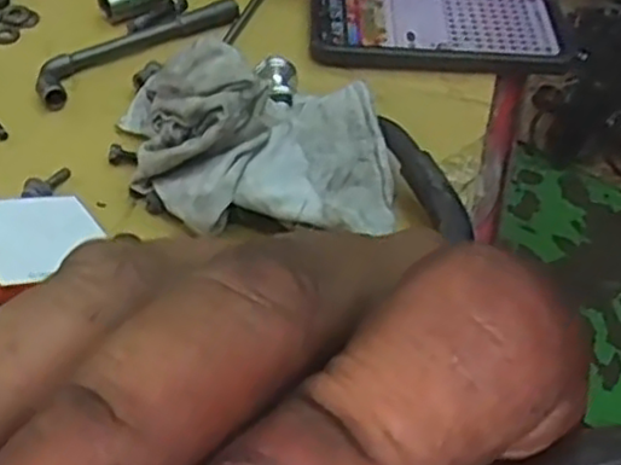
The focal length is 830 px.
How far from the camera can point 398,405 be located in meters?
0.09

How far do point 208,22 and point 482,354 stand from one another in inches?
18.76

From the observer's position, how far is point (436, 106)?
1.734 feet

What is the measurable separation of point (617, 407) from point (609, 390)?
1.00 inches

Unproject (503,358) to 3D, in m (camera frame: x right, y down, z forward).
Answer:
(0.021, 0.014, 0.091)

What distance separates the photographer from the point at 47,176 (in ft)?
1.46

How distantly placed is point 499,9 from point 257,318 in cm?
51.3

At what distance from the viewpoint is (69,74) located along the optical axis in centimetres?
49.9

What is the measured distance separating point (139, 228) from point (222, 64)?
97 millimetres

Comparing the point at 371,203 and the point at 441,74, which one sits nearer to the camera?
the point at 371,203

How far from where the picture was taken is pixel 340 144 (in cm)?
43.6

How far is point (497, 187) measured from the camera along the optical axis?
0.46m

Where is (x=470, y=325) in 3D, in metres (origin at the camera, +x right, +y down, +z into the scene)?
(0.018, 0.010, 0.092)

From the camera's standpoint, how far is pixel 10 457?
3.32 inches

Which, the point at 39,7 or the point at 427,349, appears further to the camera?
the point at 39,7

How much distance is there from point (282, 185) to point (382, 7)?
0.674ft

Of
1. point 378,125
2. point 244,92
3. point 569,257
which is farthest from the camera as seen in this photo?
point 569,257

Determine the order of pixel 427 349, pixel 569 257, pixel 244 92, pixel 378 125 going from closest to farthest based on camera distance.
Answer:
pixel 427 349 < pixel 244 92 < pixel 378 125 < pixel 569 257

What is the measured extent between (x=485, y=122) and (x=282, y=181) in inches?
6.75

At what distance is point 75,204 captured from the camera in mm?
413

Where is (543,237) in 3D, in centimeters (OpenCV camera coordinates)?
(39.8, 0.8, 144.2)

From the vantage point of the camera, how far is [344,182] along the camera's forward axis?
434 mm

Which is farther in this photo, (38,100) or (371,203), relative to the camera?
(38,100)
